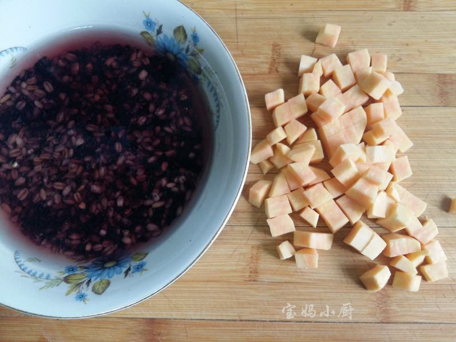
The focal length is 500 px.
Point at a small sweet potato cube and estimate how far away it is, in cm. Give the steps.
Pixel: (313, 240)
Opposite edges: (293, 237), (332, 241)
Apparent size = sqrt((332 - 293)^2 + (241 - 237)^2) = 39 px
Physical size: about 2.5 cm
Distance = focal length * physical size / apparent size = 500 * 2.5 / 39 = 32.1 cm
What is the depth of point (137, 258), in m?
0.292
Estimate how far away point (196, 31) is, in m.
0.291
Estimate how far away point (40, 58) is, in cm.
32.5
